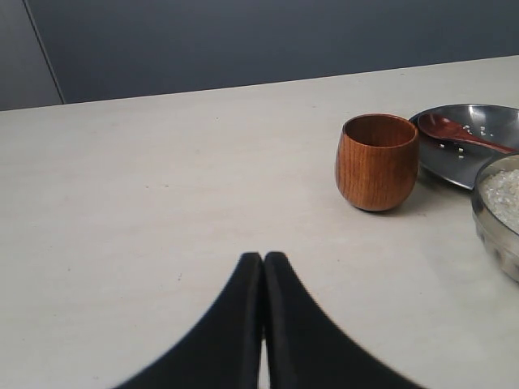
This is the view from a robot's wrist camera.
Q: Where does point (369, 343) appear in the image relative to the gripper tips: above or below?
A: Below
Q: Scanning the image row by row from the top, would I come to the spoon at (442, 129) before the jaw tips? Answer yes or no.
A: Yes
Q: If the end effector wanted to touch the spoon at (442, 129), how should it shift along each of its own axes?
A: Right: 216 millimeters; down: 43 millimeters; forward: 365 millimeters
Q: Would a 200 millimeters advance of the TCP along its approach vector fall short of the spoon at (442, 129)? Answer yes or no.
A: Yes
